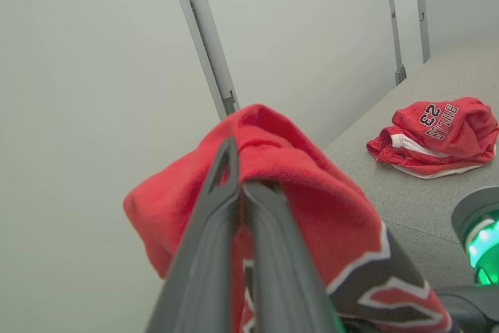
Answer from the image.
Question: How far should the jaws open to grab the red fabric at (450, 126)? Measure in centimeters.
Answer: 11.6

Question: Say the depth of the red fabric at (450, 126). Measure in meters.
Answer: 0.440

